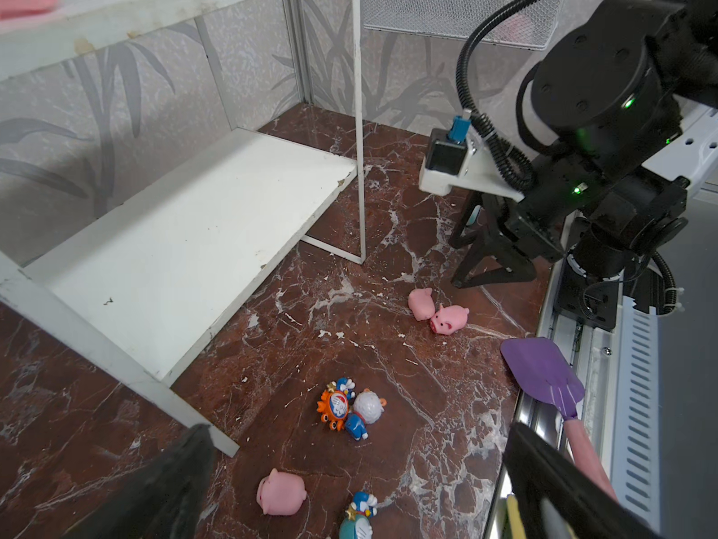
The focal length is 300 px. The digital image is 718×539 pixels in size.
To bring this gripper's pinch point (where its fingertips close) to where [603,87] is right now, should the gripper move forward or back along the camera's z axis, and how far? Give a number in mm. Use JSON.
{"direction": "forward", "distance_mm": 81}

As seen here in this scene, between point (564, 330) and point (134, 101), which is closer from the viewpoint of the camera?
point (564, 330)

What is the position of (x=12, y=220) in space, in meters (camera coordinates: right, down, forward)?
(-0.546, -0.073, 0.476)

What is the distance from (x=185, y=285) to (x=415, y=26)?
602mm

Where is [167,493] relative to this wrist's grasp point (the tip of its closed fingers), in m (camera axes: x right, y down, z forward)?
(-0.046, 0.001, -0.020)

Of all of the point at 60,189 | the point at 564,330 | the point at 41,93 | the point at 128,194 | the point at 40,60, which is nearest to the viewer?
the point at 40,60

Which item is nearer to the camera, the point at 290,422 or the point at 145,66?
the point at 290,422

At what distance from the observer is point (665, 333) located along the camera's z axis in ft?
1.27

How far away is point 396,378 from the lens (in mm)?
367

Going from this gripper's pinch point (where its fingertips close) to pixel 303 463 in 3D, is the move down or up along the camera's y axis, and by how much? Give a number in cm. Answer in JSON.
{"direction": "down", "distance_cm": 13.9}

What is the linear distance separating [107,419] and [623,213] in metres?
0.63

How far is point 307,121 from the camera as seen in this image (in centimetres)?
78.4

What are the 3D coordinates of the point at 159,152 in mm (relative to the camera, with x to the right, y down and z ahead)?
(-415, -227, 626)

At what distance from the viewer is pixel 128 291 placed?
25.3 centimetres

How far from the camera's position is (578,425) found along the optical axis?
0.30 meters

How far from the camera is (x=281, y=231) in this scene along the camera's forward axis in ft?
0.95

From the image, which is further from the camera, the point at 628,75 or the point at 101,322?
the point at 101,322

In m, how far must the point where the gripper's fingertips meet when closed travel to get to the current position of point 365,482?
0.26

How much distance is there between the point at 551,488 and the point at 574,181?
24.7 cm

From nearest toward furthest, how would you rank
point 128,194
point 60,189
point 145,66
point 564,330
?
point 564,330 → point 60,189 → point 145,66 → point 128,194

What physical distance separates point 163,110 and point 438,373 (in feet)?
2.25

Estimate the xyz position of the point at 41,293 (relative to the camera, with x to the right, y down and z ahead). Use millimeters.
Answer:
(-135, 10, 128)

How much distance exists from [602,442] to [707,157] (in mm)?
291

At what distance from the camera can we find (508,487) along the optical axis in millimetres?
297

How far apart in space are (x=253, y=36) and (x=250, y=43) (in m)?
0.02

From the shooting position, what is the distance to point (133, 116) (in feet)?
1.85

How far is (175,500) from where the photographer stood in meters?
0.08
